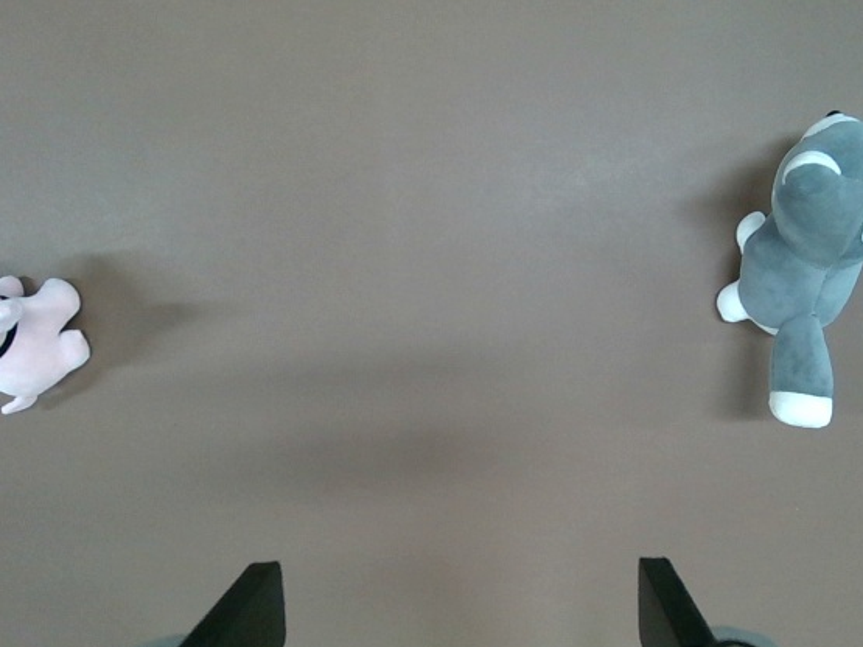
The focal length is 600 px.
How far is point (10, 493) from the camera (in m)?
0.668
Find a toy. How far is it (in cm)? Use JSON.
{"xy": [39, 353], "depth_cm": 58.4}
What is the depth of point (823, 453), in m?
0.649
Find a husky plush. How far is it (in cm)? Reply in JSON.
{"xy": [856, 184], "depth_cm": 45.8}
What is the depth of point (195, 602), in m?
0.687
